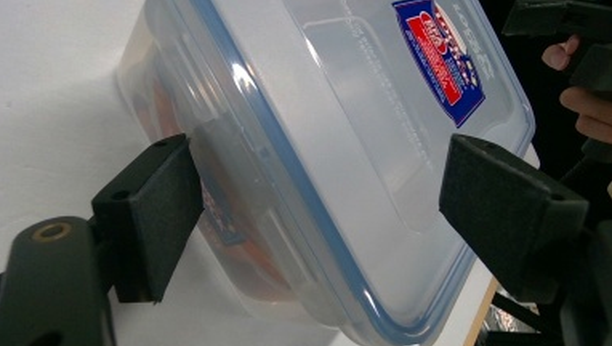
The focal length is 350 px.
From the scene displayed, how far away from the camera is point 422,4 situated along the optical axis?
0.140 meters

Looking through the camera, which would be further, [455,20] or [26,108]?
[455,20]

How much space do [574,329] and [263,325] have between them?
9.9 centimetres

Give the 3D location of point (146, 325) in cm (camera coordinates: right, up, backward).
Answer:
(-5.0, -4.8, -10.8)

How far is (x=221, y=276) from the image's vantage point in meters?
0.129

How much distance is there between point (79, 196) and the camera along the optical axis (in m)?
0.107

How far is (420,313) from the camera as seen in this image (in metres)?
0.089

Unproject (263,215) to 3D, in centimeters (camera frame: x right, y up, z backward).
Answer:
(-1.1, -1.1, -8.7)

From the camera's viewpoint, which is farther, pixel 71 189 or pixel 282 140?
pixel 71 189

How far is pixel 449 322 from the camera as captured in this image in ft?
0.702

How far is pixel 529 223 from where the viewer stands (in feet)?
0.254

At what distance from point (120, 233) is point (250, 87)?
0.131ft

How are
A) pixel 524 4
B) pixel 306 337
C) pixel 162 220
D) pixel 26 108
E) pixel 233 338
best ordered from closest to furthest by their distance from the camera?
pixel 162 220 < pixel 26 108 < pixel 233 338 < pixel 306 337 < pixel 524 4

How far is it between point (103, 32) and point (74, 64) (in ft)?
0.060

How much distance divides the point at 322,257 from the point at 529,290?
0.155ft

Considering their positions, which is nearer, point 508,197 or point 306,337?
point 508,197

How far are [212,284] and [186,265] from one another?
0.012m

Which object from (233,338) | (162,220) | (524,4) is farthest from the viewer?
(524,4)

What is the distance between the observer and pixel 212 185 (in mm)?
93

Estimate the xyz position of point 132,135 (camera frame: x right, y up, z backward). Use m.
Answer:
(-0.062, 0.014, -0.122)

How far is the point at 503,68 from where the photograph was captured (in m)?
0.179

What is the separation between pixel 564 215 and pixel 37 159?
139 millimetres

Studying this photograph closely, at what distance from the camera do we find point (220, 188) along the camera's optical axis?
0.089 meters
